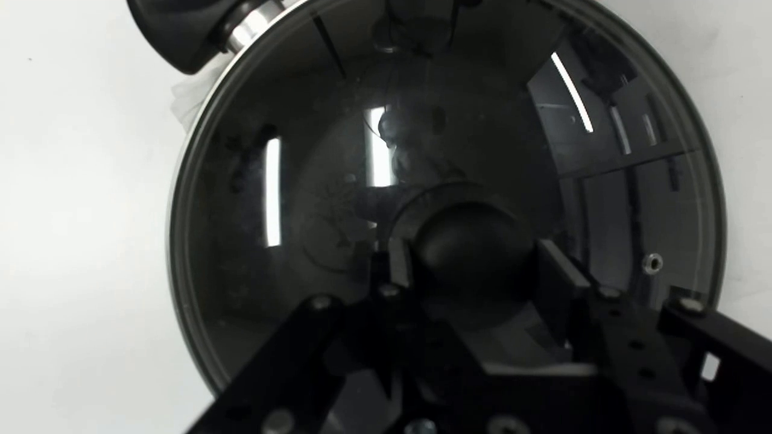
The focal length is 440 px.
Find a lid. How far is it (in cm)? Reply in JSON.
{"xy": [333, 137], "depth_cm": 24.3}
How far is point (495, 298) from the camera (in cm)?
15.9
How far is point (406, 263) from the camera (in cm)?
14.4
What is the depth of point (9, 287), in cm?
32.0
